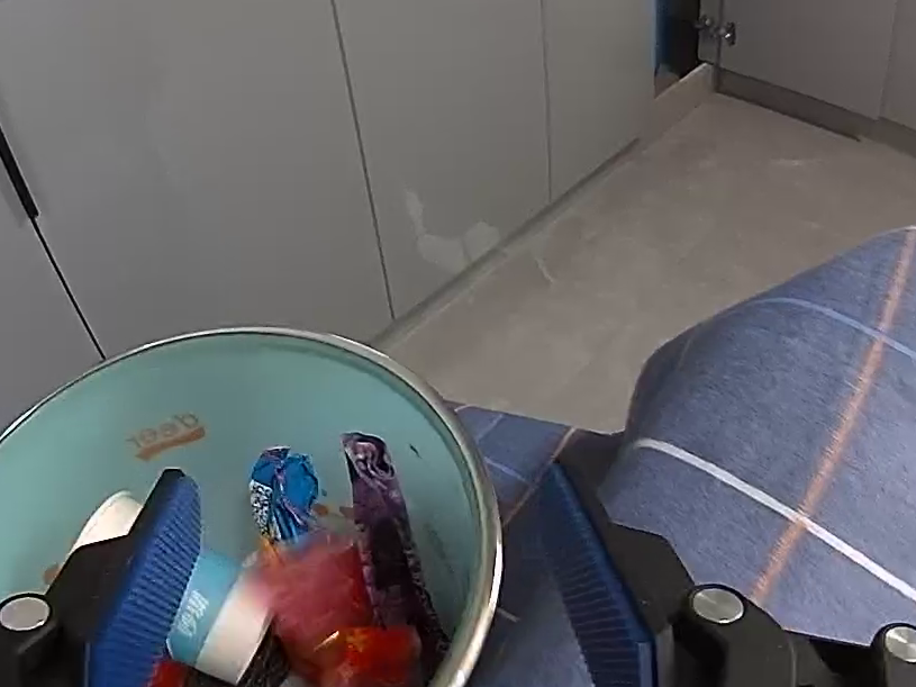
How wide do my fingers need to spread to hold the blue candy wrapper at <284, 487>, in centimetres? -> About 3.4 cm.
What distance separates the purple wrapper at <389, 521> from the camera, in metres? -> About 0.292 m.
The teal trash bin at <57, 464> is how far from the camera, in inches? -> About 11.7 in.
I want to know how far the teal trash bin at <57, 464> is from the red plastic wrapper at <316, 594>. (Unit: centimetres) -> About 13.5 cm.
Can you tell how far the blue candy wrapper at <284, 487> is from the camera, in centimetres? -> About 32.1 cm.
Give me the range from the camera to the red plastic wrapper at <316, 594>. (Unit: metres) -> About 0.301 m.
